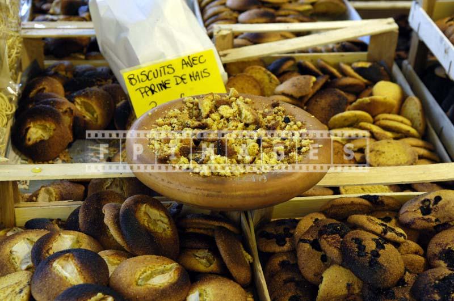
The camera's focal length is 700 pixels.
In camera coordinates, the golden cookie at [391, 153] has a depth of 98 cm.
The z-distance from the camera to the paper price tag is 100 cm.
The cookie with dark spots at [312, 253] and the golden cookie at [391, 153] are 26 cm apart.
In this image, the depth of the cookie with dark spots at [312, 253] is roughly 79 cm.
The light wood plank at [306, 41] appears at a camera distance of 113 cm.
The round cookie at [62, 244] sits 76 cm from the camera.
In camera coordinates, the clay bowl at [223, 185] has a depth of 70 cm.
